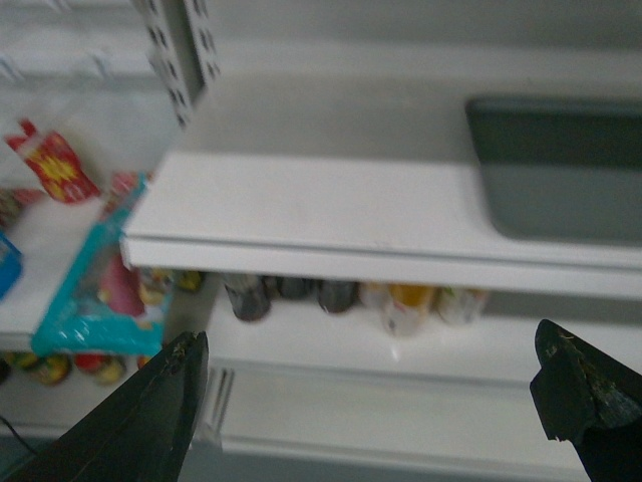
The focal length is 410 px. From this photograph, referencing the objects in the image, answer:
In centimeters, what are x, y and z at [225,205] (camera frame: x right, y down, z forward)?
(-11.3, -4.7, 43.8)

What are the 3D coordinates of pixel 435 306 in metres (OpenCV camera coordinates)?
(0.177, 0.098, 0.682)

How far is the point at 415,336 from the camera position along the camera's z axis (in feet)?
2.146

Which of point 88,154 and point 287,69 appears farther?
point 88,154

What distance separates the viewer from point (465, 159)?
480 millimetres

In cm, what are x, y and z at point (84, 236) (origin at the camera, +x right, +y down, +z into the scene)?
(-43.8, -2.2, 72.3)

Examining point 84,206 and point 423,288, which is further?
point 84,206

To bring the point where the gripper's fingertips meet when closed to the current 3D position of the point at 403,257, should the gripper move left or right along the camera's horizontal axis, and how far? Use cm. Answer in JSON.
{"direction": "right", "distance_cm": 6.2}

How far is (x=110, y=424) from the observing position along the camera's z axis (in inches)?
2.71

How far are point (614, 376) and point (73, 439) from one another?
9.6 cm

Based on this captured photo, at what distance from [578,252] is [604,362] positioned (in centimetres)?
35.2

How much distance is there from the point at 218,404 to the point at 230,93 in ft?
1.974

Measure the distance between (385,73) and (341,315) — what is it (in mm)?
389

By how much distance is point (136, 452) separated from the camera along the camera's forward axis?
0.072m

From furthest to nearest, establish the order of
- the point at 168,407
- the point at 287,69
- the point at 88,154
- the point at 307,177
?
the point at 88,154, the point at 287,69, the point at 307,177, the point at 168,407

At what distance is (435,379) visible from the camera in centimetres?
60.8

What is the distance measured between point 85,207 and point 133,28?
335 millimetres

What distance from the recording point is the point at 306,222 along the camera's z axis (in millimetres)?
418

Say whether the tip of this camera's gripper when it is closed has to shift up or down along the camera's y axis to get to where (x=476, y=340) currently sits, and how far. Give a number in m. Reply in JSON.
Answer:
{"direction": "down", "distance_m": 0.125}

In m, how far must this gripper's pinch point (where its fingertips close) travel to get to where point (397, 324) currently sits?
0.545

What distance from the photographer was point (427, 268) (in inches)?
15.40

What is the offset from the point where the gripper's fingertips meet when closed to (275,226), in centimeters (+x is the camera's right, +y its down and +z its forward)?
(-6.5, -4.5, 31.5)

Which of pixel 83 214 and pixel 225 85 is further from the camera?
pixel 83 214

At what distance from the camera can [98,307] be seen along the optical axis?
0.609m

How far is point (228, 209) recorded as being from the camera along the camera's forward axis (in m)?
0.434

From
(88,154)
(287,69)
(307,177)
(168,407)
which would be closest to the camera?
(168,407)

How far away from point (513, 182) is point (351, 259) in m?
0.204
